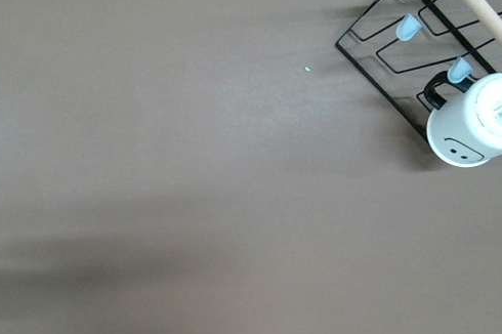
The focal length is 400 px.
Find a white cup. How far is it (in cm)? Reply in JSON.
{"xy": [489, 121], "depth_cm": 42.9}
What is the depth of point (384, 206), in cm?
60.2
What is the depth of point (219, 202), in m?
0.61
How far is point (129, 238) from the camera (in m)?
0.62
